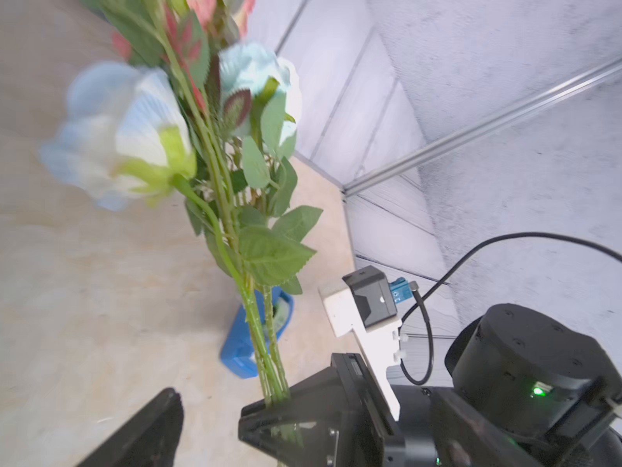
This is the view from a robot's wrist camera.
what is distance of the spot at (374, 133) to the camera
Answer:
678 mm
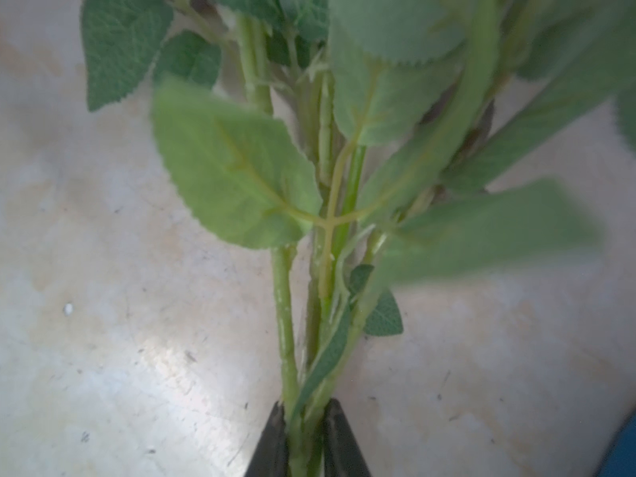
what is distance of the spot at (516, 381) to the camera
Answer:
94 mm
